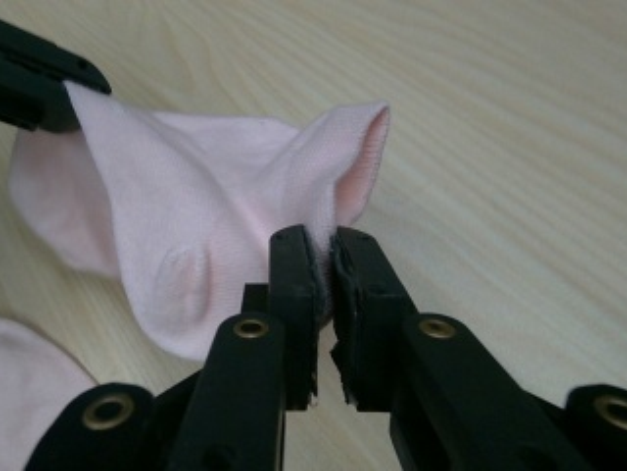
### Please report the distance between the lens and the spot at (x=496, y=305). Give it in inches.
Roughly 6.6 in

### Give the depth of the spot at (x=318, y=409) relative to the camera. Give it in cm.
Roughly 15.5 cm

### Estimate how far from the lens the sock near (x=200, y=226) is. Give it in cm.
Roughly 9.5 cm

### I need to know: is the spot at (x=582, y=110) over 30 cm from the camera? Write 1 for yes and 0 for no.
0

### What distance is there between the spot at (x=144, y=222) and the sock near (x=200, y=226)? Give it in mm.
Roughly 15 mm

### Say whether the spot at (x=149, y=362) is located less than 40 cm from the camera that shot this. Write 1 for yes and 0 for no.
1

